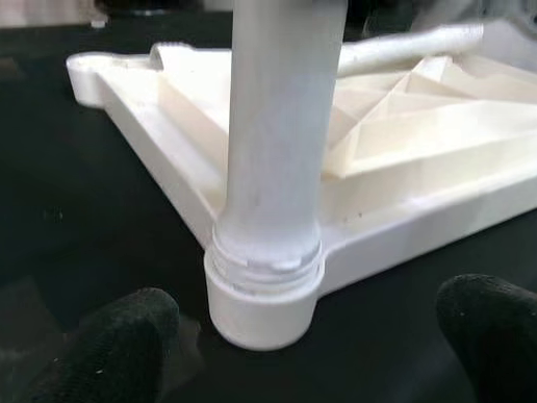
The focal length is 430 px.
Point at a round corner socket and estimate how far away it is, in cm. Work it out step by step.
Pixel: (256, 322)
Edge pixels: (208, 297), (314, 309)
Span in the image = sqrt((314 - 208)^2 + (309 - 297)^2) = 107 px
Real span ≈ 4.6 cm
Distance = focal length * real span / span in the image = 430 * 4.6 / 107 = 18.5 cm
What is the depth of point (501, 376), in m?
0.08
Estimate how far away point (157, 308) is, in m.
0.09
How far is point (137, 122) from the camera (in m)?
0.28
